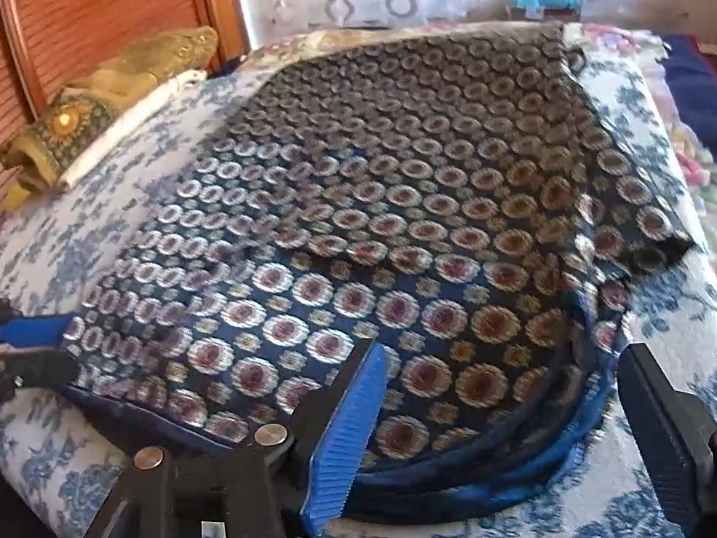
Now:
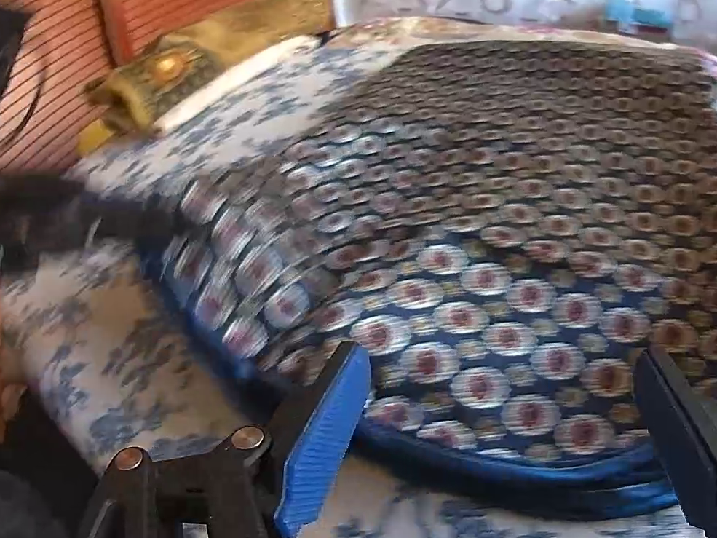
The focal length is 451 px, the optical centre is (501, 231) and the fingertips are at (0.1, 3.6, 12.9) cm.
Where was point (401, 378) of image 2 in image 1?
[228, 395]
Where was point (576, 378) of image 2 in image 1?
[395, 380]
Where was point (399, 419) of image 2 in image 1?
[232, 433]
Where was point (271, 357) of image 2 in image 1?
[125, 389]
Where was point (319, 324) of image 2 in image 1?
[164, 350]
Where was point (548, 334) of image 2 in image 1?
[369, 337]
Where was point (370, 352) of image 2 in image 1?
[203, 372]
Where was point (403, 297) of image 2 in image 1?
[236, 316]
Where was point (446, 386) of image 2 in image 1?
[271, 398]
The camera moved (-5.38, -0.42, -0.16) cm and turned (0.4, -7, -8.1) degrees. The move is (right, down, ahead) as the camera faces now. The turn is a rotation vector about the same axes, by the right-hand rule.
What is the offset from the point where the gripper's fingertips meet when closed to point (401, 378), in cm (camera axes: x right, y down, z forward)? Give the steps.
Same point in image 1: (228, 395)
Lens distortion: too large to triangulate
Depth by eye: about 14.9 cm
Right of the camera: about -3.5 cm
Down from the camera: about 5.1 cm
Offset = (right, down, depth) - fingertips = (-3.5, 5.1, 14.9) - (0.1, 3.6, 12.9) = (-3.6, 1.5, 2.0) cm
If I closed now, would that point be between the fingertips? no
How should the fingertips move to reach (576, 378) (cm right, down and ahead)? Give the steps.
Same point in image 1: (395, 380)
Lens distortion: too large to triangulate
Depth by eye: about 15.8 cm
Right of the camera: about 2.8 cm
Down from the camera: about 5.4 cm
Offset = (right, down, depth) - fingertips = (2.8, 5.4, 15.8) - (0.1, 3.6, 12.9) = (2.7, 1.8, 2.9) cm
If I closed now, would that point be between the fingertips? no
